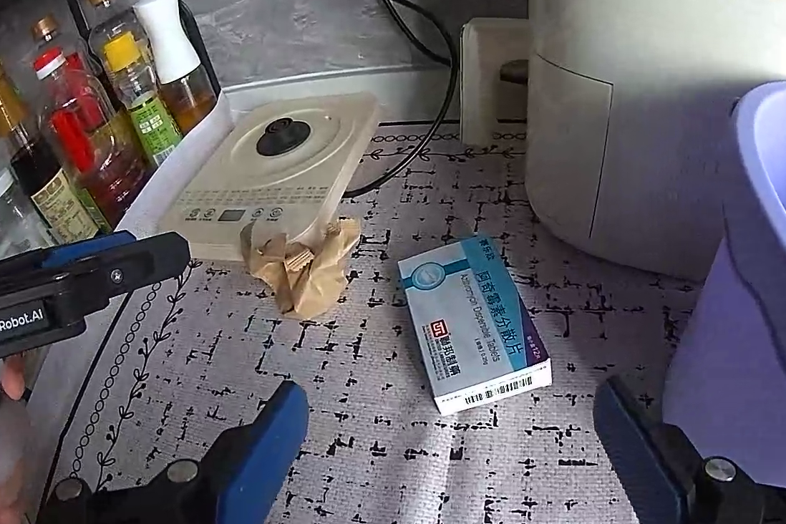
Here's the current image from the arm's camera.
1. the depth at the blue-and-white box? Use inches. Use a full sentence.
The distance from the camera to the blue-and-white box is 9.1 inches.
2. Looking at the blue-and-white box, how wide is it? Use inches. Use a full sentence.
The span of the blue-and-white box from edge to edge is 2.4 inches.
